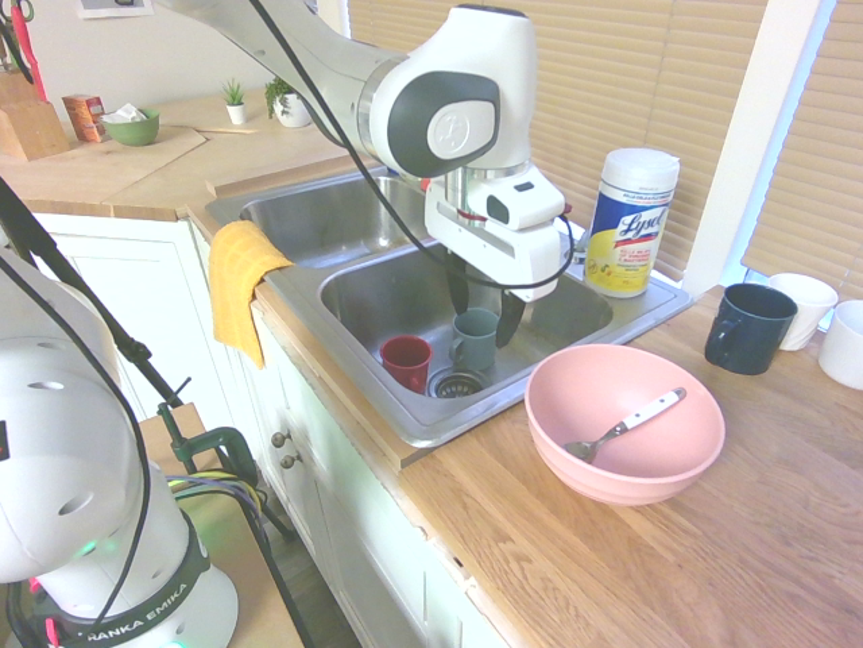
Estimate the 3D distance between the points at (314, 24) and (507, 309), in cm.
33.0
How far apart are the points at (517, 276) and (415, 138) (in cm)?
18.4
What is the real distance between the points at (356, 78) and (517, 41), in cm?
13.9
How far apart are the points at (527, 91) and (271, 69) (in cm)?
22.3
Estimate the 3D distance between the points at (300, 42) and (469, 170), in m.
0.183
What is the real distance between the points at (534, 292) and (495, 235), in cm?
7.4
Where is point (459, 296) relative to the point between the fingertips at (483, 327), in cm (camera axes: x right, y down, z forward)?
-3.0, -3.9, 0.7
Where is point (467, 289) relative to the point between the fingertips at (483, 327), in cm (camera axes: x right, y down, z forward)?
-2.0, -4.8, 1.0
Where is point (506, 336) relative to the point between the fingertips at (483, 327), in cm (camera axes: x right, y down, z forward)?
2.2, 1.1, -4.7
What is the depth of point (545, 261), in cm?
51.8
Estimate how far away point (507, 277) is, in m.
0.555
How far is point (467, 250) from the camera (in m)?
0.603
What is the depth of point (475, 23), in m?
0.436
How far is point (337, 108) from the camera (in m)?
0.475
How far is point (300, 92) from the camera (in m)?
0.479
